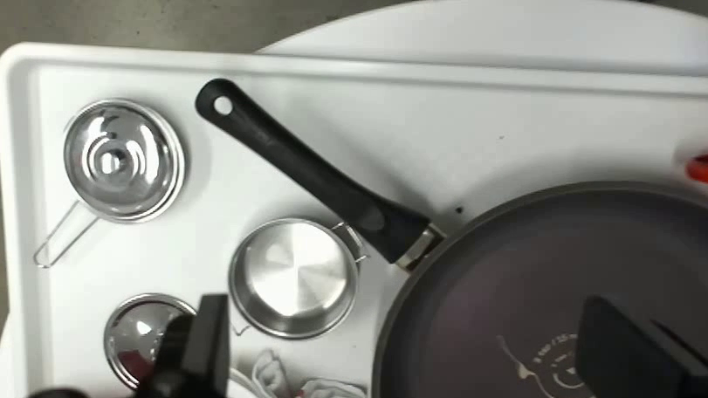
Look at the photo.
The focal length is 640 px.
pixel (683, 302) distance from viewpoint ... 48.0 cm.
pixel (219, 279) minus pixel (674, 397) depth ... 39.7 cm.
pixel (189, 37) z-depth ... 122.7 cm.
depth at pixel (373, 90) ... 48.9 cm.
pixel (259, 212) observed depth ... 51.6 cm.
